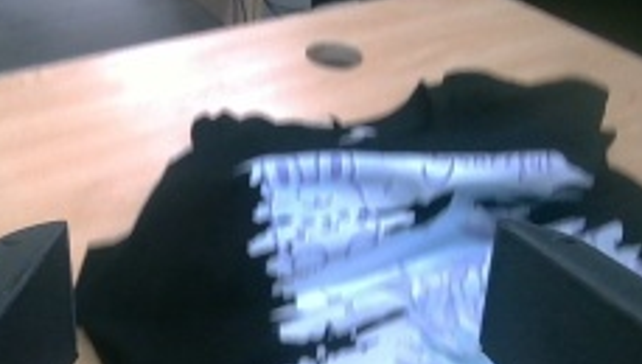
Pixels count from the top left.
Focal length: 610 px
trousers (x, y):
trousers not found
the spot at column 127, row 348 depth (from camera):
25 cm
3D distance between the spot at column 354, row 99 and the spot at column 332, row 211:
18 cm
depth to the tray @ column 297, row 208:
not in frame
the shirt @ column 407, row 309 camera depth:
32 cm
